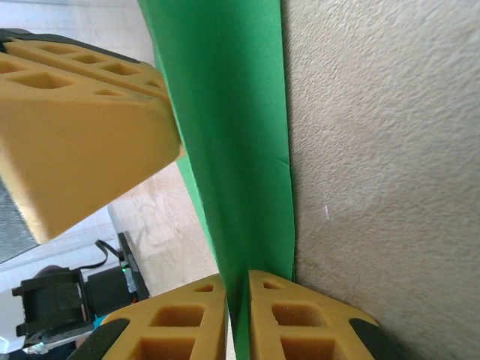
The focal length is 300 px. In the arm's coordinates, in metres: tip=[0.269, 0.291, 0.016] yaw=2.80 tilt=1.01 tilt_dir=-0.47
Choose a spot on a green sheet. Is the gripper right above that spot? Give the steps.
Green sheet: at (219, 49)
Going straight down, the gripper lands at: (267, 273)
Error right in the picture ≈ -0.005 m
Error up in the picture ≈ 0.069 m
Picture right, in the arm's axes = (cos(yaw), sin(yaw)) = (cos(2.80), sin(2.80)) = (-0.942, 0.335)
Picture up, in the arm's axes = (-sin(yaw), cos(yaw)) = (-0.335, -0.942)
Move = error right × picture right + error up × picture up = -0.005 × (-0.942, 0.335) + 0.069 × (-0.335, -0.942) = (-0.018, -0.067) m
Target = tip + move = (0.269, 0.291) + (-0.018, -0.067) = (0.251, 0.224) m
Length of the move = √((-0.018)² + (-0.067)²) = 0.069 m
Lined up (within 0.02 m)? 0.069 ≥ 0.02, so no
